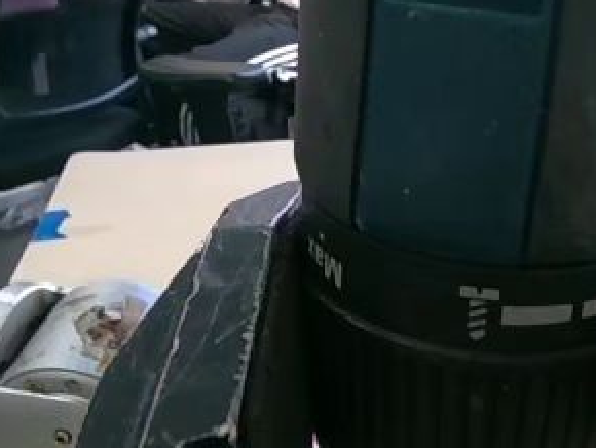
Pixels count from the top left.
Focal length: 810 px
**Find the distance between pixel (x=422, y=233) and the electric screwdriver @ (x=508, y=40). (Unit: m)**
0.018 m

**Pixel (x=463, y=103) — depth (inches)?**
2.5 in

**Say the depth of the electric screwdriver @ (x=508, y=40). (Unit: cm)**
5.9 cm

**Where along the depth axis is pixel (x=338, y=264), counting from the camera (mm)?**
74 mm

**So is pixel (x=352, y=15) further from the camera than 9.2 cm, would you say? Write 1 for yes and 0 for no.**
0

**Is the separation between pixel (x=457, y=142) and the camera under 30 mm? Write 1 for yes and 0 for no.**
0

